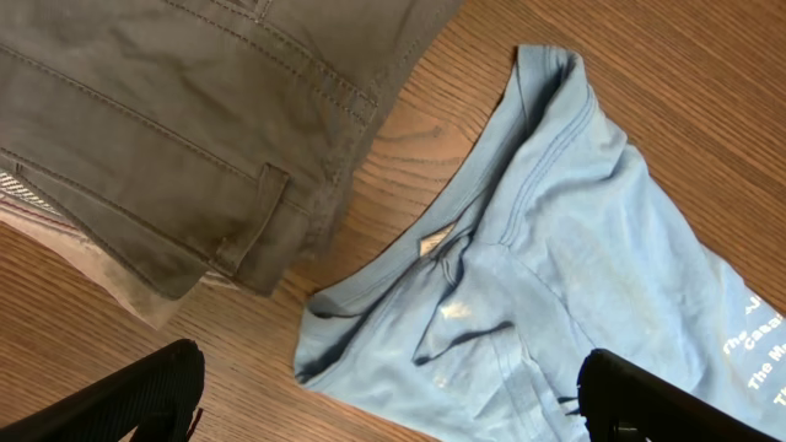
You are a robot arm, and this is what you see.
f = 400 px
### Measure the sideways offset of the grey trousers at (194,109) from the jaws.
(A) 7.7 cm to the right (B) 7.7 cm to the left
(B)

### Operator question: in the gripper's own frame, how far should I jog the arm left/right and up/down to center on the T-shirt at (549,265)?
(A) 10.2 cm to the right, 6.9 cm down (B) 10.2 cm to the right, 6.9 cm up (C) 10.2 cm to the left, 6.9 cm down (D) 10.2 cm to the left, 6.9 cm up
(A)

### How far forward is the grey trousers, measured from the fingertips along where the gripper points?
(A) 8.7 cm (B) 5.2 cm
(A)

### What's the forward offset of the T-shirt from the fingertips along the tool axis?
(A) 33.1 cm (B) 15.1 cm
(B)

